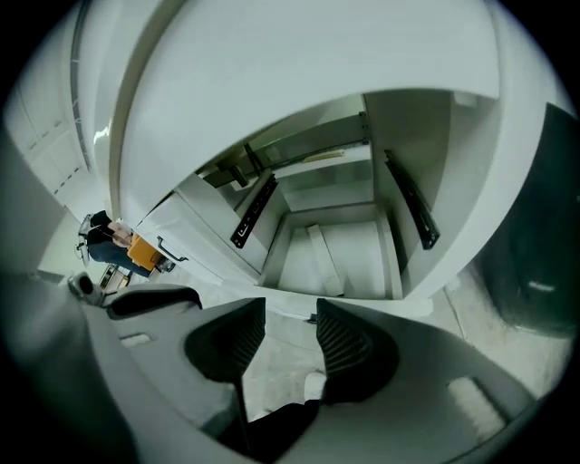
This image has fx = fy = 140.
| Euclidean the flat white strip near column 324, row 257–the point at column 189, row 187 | 29.1 centimetres |
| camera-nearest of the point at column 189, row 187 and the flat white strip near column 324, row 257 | the point at column 189, row 187 |
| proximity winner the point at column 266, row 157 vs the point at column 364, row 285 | the point at column 364, row 285 |
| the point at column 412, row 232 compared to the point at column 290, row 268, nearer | the point at column 412, row 232 |
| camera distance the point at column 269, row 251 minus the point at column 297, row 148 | -11.3 centimetres |
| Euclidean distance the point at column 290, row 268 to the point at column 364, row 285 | 17.1 centimetres |
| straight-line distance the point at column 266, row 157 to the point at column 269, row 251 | 37.9 centimetres |
